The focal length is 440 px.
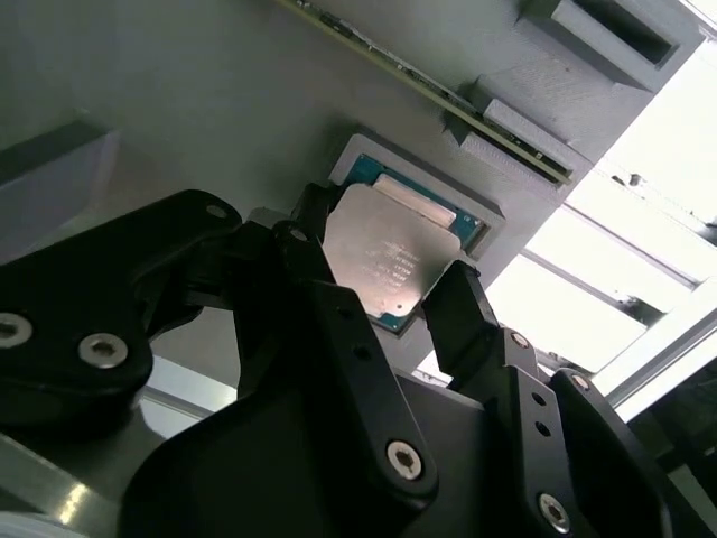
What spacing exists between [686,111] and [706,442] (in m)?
1.365

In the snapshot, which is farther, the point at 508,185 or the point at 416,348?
the point at 416,348

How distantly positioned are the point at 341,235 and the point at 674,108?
0.116 metres

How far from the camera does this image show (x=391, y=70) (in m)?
0.116

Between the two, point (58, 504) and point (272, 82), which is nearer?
point (58, 504)

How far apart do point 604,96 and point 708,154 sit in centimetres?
5.0

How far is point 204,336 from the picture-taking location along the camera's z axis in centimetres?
19.0

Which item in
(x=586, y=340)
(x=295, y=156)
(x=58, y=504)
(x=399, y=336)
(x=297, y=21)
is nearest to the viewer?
(x=58, y=504)

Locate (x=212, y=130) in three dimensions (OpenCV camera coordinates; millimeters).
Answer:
(-47, -45, 145)

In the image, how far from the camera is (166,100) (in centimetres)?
14.0

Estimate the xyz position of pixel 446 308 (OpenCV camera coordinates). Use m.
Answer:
(0.029, 0.014, 0.144)

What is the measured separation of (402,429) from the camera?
0.218 ft

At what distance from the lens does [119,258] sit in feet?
0.261

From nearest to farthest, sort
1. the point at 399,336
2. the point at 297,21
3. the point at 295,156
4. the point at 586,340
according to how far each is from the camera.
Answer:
1. the point at 297,21
2. the point at 295,156
3. the point at 399,336
4. the point at 586,340

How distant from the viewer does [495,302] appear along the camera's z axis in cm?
18.2

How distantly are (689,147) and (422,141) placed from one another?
91 mm

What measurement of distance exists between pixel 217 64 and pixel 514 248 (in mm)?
117

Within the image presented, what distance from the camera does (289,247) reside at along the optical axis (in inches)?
4.09

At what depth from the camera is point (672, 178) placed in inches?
6.06

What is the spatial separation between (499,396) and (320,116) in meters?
0.098

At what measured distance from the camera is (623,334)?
18.8cm

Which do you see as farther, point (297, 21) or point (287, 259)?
point (297, 21)

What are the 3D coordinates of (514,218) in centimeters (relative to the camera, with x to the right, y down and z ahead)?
(5.5, -1.7, 15.4)
